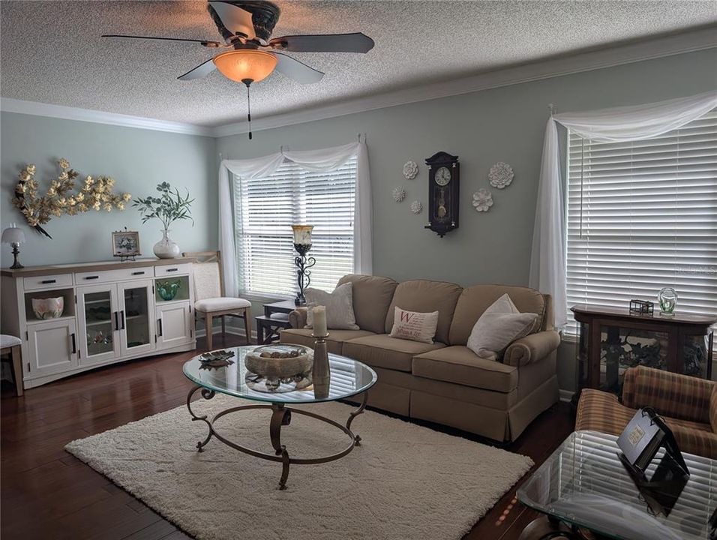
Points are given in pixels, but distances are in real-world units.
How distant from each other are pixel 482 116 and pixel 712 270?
80.7 inches

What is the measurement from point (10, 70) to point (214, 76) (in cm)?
148

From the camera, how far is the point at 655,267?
11.7ft

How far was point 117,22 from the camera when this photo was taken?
2922 millimetres

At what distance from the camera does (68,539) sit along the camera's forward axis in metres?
2.36

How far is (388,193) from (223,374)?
100 inches

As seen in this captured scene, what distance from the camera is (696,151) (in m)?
3.37

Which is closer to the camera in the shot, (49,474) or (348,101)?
(49,474)

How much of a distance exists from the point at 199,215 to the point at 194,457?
3.91 metres

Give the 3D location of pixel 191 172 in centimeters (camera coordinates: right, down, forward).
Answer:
(-207, -121, 629)

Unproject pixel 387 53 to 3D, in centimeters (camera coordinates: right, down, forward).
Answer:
(20, -153, 358)

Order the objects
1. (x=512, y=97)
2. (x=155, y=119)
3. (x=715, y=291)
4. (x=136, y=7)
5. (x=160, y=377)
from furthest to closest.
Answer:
(x=155, y=119) > (x=160, y=377) > (x=512, y=97) > (x=715, y=291) > (x=136, y=7)

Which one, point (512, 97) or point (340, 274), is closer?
point (512, 97)

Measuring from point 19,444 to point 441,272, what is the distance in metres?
3.46

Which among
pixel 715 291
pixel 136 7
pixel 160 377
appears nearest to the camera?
pixel 136 7

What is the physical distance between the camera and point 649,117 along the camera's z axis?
3420 millimetres

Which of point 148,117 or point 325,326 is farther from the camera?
point 148,117

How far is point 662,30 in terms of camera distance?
3.20 m

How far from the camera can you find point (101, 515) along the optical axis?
8.38ft

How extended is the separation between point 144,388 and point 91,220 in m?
2.02

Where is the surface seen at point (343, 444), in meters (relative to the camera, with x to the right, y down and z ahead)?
(-0.09, 1.13, 3.28)

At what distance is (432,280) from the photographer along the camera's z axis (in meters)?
4.55

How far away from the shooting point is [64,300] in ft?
15.9
